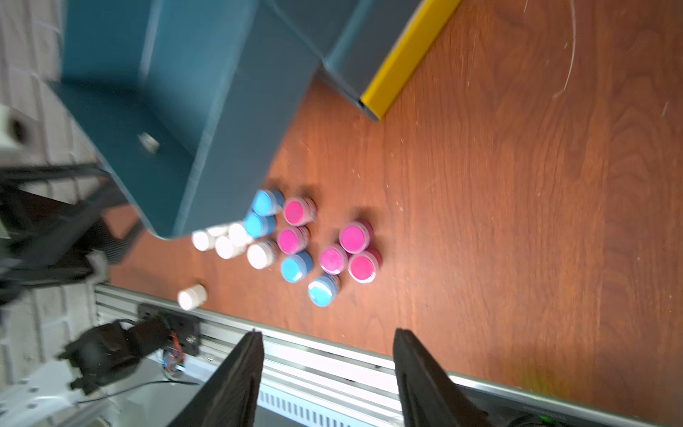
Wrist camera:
Side to side, the width of the magenta paint can at pixel (300, 208) is about 4.3cm.
The z-distance from the camera to the magenta paint can at pixel (300, 208) is 30.9cm.
